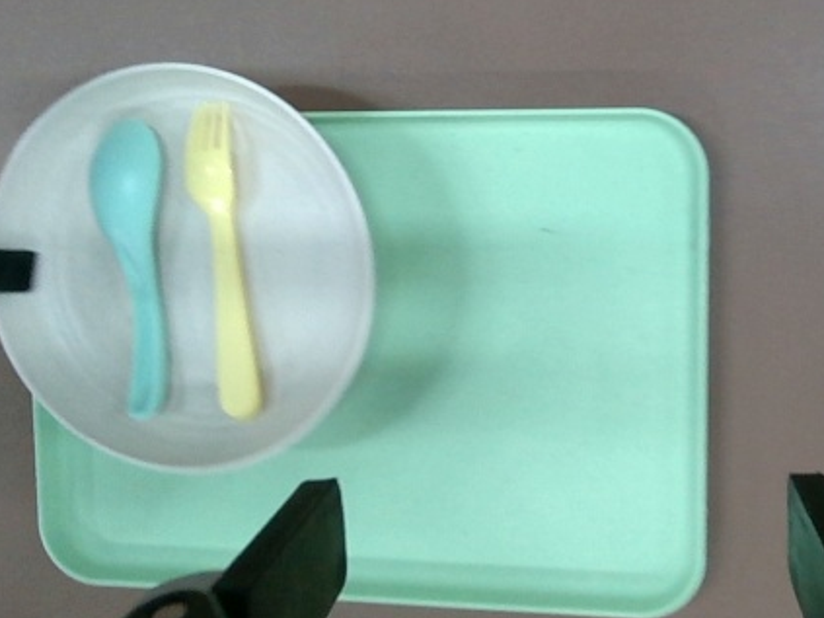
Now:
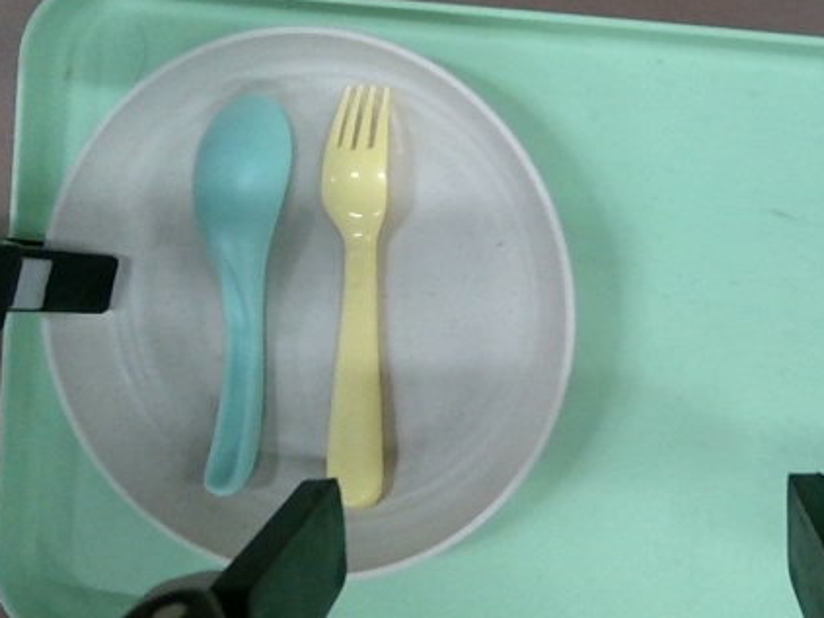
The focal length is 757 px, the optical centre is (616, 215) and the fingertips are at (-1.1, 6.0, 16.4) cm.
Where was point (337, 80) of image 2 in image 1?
[190, 101]
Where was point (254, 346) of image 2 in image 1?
[153, 308]
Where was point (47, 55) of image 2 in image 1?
out of view
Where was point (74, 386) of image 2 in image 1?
[27, 352]
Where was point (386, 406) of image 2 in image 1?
[256, 342]
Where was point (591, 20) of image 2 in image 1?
[408, 112]
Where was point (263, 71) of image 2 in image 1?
[132, 101]
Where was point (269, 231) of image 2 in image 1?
[152, 219]
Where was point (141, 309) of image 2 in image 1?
[66, 287]
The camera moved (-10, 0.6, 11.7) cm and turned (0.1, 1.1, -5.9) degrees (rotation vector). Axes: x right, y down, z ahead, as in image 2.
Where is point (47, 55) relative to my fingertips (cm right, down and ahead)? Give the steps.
In image 1: out of view, so can't triangulate
Depth by eye ≈ 28.6 cm
Right of the camera ≈ -21.8 cm
Down from the camera ≈ -6.1 cm
Offset = (right, down, depth) - fingertips = (-21.8, -6.1, 28.6) - (-1.1, 6.0, 16.4) = (-20.7, -12.1, 12.2) cm
Between the fingers? no
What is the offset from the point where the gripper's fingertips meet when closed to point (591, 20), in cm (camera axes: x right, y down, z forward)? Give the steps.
In image 1: (408, 112)
Lens distortion: small
Corrected for the turn = (408, 112) rotated by (-0.1, -1.1, 5.9) degrees = (404, 91)
Shift in x = 404 - 591 = -187 px
Pixels from centre = 404 - 616 = -212 px
Depth = (focal length × move right - pixels from centre × move ahead) / shift = (757 × (-10) - (-212) × 11.7) / (-187) = (-7570 - (-2480.4)) / (-187) = -5089.6 / (-187) = 27.2 cm
Right of the camera = (x - centre x) × depth / focal length = (591 - 616) × 27.2 / 757 = -0.9 cm
Down from the camera = (y - centre y) × depth / focal length = (20 - 215) × 27.2 / 757 = -7.0 cm
Offset = (right, down, depth) - fingertips = (-0.9, -7.0, 27.2) - (-1.1, 6.0, 16.4) = (0.2, -13.0, 10.8) cm
Between the fingers? no
